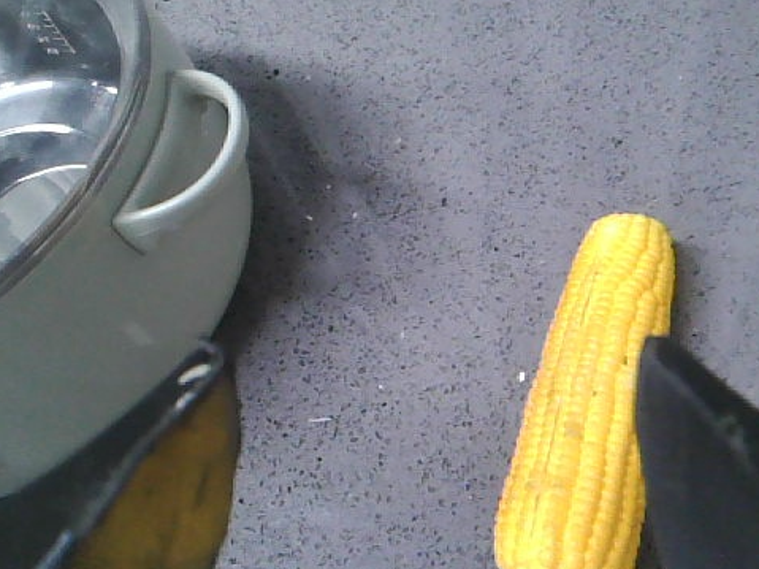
gripper centering move for the bright yellow corn cob: right: 0.051 m, down: 0.131 m
lateral move to align with the pot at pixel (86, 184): left: 0.118 m
the bright yellow corn cob offset from fingertips along pointing direction: 0.119 m
forward fingertip travel left to the pot: 0.156 m
